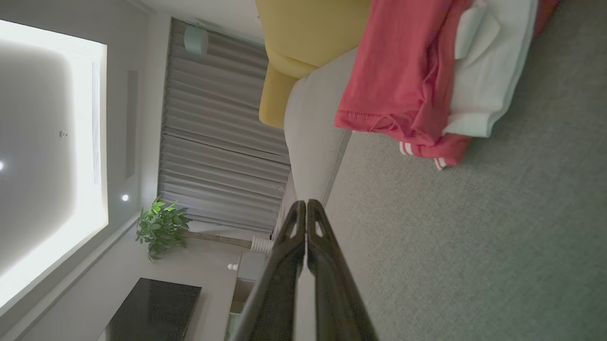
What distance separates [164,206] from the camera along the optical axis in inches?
132.34

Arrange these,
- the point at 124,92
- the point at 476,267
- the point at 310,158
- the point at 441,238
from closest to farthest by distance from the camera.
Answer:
the point at 476,267 < the point at 441,238 < the point at 310,158 < the point at 124,92

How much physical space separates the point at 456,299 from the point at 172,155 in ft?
13.659

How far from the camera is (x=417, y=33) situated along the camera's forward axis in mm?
156

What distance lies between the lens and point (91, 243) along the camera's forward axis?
285.7cm

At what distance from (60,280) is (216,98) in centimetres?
287.2

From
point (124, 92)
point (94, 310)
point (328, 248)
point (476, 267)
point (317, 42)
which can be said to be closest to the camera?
point (328, 248)

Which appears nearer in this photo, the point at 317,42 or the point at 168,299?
the point at 317,42

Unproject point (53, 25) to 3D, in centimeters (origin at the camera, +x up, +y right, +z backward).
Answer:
(134.2, -203.8, -175.0)

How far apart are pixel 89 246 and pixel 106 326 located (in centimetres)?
123.9

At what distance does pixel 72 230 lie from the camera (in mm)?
2707

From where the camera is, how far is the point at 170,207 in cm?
336.3

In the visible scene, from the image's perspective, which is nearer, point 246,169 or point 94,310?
point 94,310

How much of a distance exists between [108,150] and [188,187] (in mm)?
1220

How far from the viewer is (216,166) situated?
148.51 inches

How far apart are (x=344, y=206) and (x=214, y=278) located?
3195mm

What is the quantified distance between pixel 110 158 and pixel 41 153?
840 mm

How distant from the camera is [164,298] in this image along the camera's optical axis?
250.2cm

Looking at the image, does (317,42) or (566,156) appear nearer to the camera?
(566,156)

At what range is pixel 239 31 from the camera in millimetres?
2729

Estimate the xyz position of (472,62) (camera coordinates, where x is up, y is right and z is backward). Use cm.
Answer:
(7.5, 9.9, -13.5)

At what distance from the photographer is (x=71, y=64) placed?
2177mm

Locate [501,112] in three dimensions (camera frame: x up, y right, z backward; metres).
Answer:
(0.041, 0.104, -0.120)
